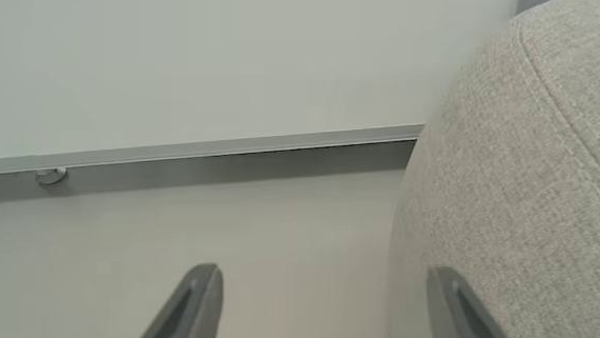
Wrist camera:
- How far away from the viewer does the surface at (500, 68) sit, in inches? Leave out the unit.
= 8.8
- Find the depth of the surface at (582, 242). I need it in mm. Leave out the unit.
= 149
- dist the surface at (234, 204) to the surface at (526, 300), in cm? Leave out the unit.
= 48.6
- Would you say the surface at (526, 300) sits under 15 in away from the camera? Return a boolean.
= true
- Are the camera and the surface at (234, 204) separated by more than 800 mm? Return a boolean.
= false
